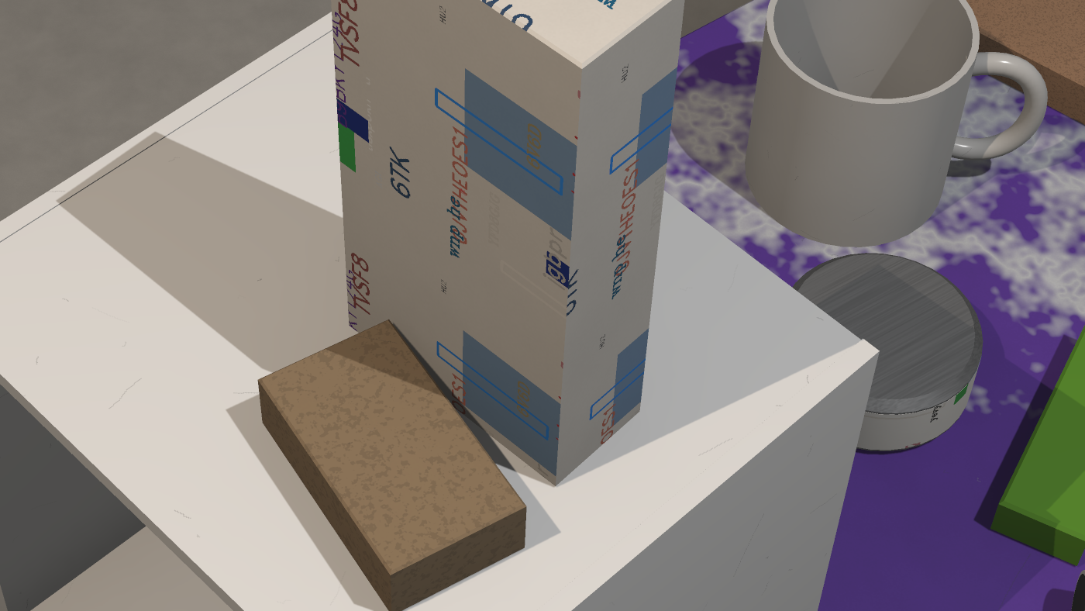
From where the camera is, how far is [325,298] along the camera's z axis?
739 millimetres

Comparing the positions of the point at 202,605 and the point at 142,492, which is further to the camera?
the point at 202,605

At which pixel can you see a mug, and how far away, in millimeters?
(864, 144), 982 millimeters

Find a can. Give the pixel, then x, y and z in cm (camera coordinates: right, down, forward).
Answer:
(908,340), at (15.2, 1.5, 95.8)

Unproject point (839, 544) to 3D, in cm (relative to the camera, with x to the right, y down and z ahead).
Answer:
(12.0, 9.7, 93.6)

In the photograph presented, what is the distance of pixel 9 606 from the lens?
0.885 metres

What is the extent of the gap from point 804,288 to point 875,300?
30 mm

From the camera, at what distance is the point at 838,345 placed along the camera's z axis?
73.4 cm

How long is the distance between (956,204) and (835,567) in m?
0.208

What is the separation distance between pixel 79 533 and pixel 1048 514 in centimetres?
38.2

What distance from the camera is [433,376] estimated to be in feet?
2.332

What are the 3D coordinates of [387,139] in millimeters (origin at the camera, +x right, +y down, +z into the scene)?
(-43, -46, 644)

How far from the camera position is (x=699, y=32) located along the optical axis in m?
1.117

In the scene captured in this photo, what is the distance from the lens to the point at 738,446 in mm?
708

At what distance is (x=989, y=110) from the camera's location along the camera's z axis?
109.1 centimetres

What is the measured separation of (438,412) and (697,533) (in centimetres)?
9.1

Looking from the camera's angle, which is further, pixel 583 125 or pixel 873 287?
pixel 873 287

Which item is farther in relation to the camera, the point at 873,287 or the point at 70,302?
the point at 873,287

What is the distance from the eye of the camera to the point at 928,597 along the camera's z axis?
922 millimetres
